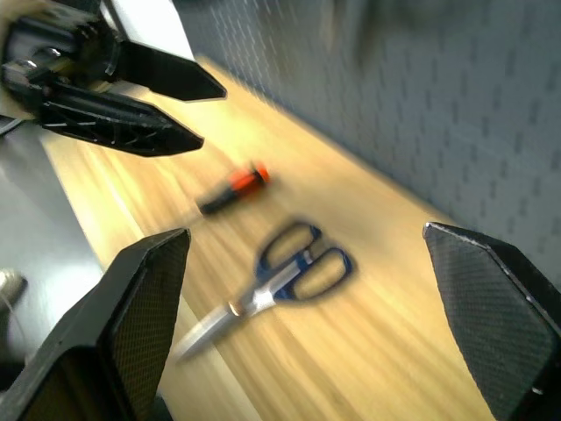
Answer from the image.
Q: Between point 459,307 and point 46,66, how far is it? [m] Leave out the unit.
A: 0.205
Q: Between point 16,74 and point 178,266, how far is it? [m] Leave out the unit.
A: 0.142
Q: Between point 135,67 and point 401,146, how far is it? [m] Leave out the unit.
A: 0.251
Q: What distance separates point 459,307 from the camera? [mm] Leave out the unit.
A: 85
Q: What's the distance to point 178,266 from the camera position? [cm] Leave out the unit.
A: 9.4
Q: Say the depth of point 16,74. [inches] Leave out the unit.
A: 6.4
